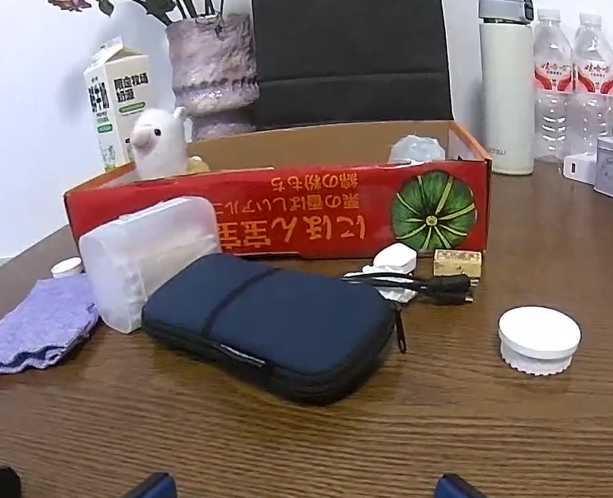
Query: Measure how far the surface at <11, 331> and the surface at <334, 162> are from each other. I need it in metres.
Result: 0.371m
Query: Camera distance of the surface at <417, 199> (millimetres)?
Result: 324mm
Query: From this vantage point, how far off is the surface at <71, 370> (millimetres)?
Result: 259mm
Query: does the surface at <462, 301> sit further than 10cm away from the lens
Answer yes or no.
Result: Yes
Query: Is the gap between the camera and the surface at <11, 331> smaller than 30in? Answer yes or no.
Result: Yes
